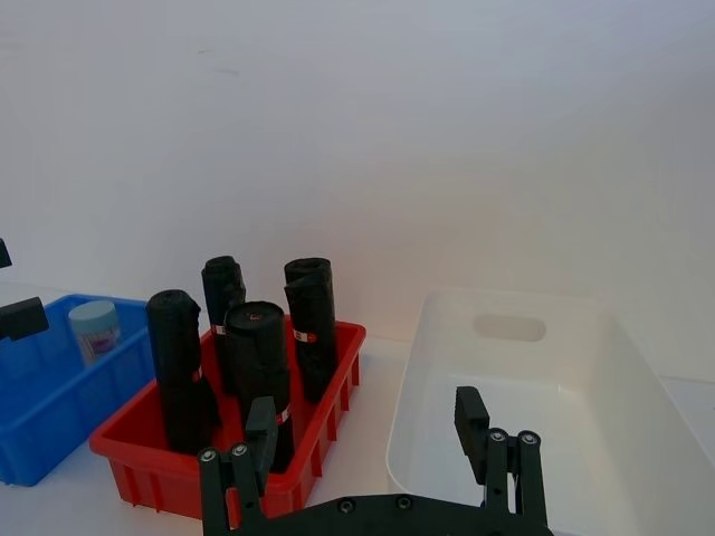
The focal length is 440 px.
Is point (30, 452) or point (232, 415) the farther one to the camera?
point (232, 415)

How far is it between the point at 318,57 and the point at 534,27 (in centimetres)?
23.5

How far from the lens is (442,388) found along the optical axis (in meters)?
0.510

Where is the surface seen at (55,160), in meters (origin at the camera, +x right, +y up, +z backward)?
(-0.460, 0.166, -0.668)

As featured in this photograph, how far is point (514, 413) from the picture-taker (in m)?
0.468

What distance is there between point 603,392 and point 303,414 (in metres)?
0.309

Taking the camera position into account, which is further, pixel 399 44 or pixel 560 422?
pixel 399 44

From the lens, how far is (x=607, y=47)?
1.422 ft

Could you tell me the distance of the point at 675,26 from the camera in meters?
0.414

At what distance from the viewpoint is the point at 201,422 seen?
0.410 m

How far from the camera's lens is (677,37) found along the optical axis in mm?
416

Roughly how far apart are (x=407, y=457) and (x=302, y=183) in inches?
13.97

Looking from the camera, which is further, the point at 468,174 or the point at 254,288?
the point at 254,288

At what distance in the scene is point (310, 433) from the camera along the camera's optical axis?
354 millimetres

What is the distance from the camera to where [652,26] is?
418 millimetres

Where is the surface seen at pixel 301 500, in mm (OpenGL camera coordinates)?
(-44, -186, -350)

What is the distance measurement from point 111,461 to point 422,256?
0.394 metres
